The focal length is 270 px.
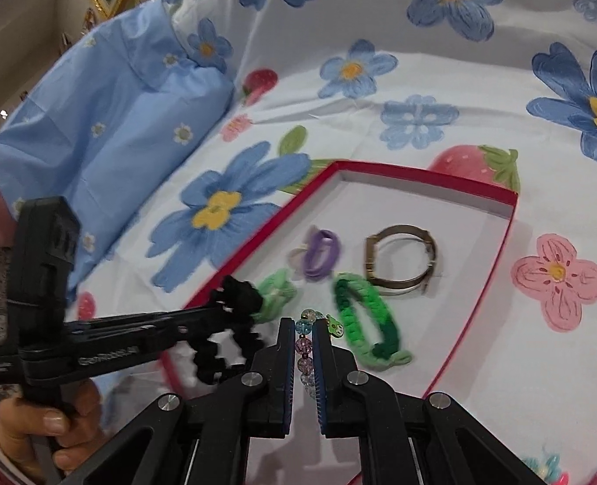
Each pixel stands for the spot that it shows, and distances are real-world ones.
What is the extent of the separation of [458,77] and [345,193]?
0.836 ft

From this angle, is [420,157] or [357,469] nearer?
[357,469]

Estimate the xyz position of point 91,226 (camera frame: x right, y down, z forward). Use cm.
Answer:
(-44.1, -4.0, 45.1)

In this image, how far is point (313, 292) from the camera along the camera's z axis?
0.23 metres

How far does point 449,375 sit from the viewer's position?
0.426ft

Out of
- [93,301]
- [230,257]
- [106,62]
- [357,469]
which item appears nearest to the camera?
[357,469]

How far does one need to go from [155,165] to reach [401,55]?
1.717 ft

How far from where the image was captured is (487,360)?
0.12 metres

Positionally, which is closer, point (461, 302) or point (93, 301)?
point (461, 302)

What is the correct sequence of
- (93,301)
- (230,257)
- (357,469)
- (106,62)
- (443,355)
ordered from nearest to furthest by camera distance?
(357,469)
(443,355)
(230,257)
(93,301)
(106,62)

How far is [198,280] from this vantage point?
286 mm

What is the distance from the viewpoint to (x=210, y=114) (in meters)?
0.56

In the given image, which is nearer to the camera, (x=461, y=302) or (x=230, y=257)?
(x=461, y=302)

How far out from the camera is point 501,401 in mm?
102

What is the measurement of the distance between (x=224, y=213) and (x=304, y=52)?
1.154 feet

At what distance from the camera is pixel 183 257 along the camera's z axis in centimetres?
34.3

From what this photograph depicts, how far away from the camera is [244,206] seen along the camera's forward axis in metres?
0.35

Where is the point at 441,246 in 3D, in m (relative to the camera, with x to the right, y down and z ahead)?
(0.115, 0.002, 0.196)

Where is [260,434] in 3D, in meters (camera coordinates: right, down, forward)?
(-0.011, 0.055, 0.062)

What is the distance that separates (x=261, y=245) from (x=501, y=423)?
10.24 inches

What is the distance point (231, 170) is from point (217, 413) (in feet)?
1.37

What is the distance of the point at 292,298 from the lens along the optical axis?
227mm

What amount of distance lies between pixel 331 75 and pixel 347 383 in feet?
1.58
